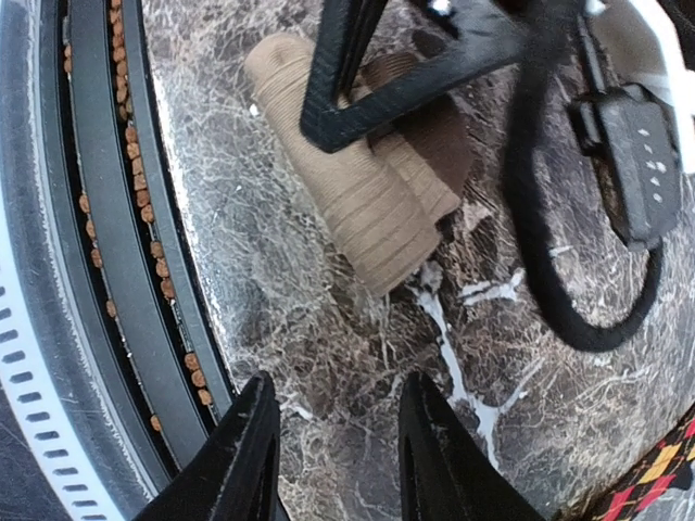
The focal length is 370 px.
Question: Measured only along the gripper's pointing direction, how far away from the fingertips is the tan sock seen at (382, 228)?
Answer: ~62 millimetres.

Question: left or right to line up w/ the tan sock seen at (382, 228)?
Answer: Right.

